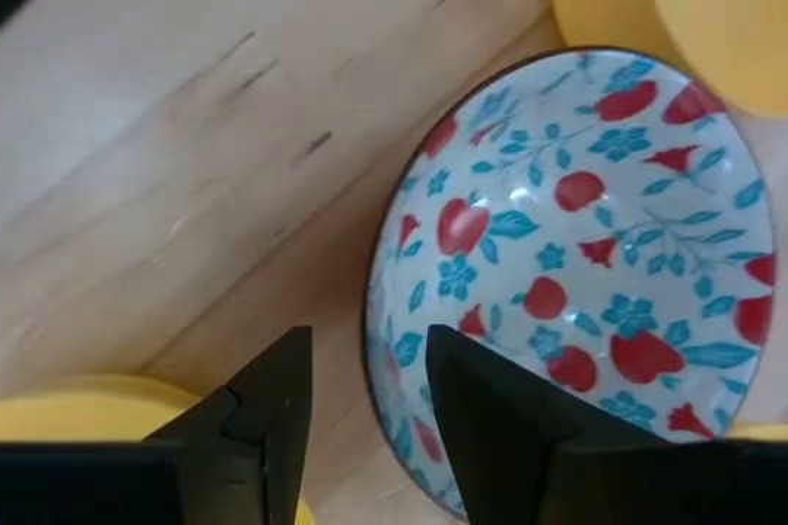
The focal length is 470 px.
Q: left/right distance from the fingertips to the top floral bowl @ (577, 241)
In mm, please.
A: That's 68 mm right.
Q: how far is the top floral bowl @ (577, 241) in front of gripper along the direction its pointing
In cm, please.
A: About 4.7 cm.
